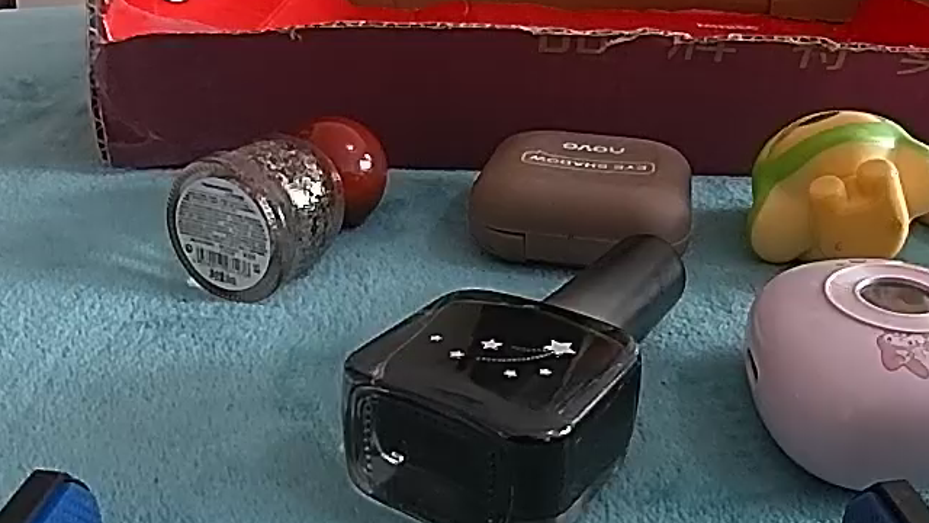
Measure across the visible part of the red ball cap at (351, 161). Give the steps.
Physical size ≈ 2.4 cm
Endpoints: (328, 116), (375, 208)
Apparent size = sqrt((375 - 328)^2 + (208 - 116)^2) = 103 px
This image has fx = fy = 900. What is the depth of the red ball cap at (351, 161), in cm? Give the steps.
Depth = focal length * physical size / apparent size = 900 * 2.4 / 103 = 21.0 cm
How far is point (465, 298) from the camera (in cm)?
13.5
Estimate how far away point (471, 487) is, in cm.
10.9
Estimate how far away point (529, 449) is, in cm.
10.5
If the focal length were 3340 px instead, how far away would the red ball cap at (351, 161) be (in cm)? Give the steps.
Depth = focal length * physical size / apparent size = 3340 * 2.4 / 103 = 77.8 cm
